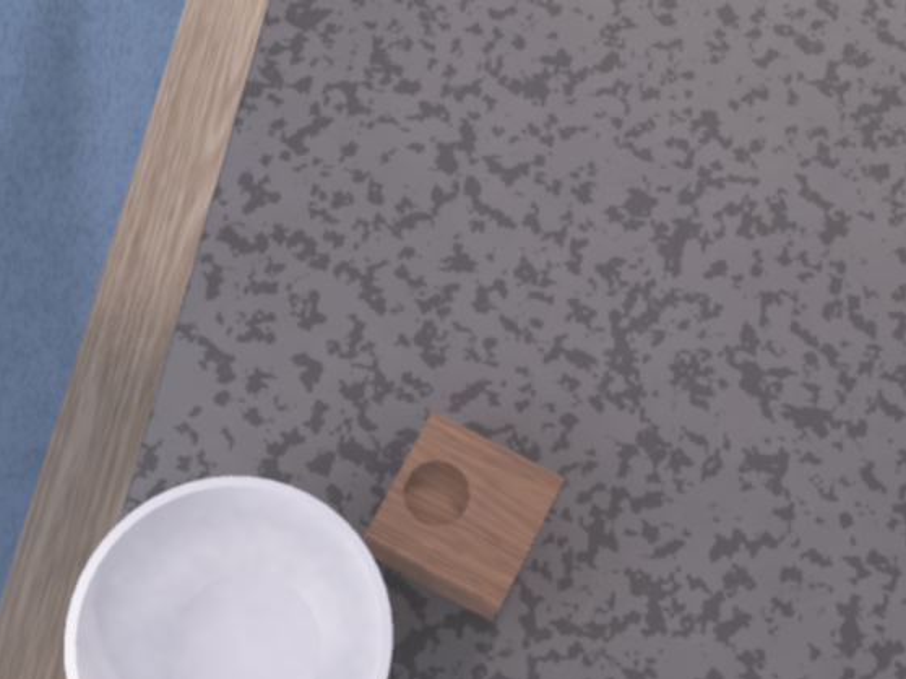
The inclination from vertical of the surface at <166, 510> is 6°.
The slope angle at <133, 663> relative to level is 50°.
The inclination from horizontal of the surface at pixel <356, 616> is 57°.
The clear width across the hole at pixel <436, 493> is 3 centimeters.
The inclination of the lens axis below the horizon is 70°.
